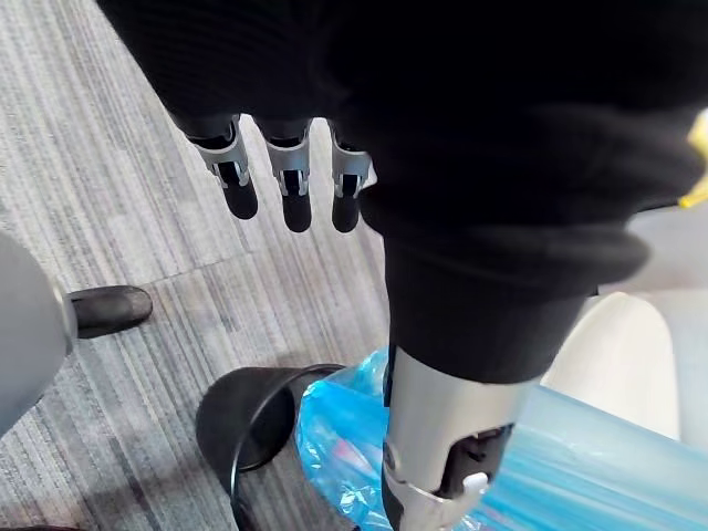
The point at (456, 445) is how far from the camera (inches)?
3.0 inches
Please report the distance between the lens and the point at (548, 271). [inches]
2.2 inches
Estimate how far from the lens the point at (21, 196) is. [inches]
16.9 inches
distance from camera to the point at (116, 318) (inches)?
17.7 inches
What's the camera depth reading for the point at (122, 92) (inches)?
19.6 inches
